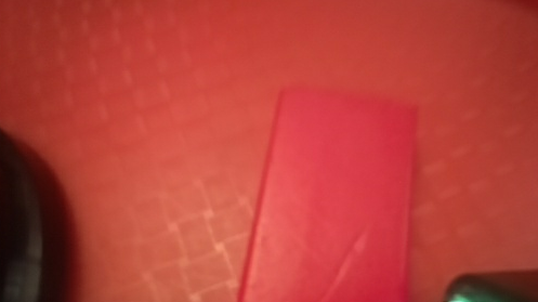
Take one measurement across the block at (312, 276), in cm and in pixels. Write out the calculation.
Real size ≈ 3.3 cm
Opposite edges: (245, 271), (406, 284)
Size in the image = √((406 − 245)² + (284 − 271)²) = 162 px
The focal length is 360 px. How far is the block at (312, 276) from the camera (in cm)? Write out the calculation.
Depth = focal length × real size / size in the image = 360 × 3.3 / 162 = 7.3 cm
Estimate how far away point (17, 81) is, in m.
0.099
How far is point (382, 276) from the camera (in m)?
0.074
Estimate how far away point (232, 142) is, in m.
0.094
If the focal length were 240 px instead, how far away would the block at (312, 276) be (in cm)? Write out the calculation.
Depth = focal length × real size / size in the image = 240 × 3.3 / 162 = 4.9 cm
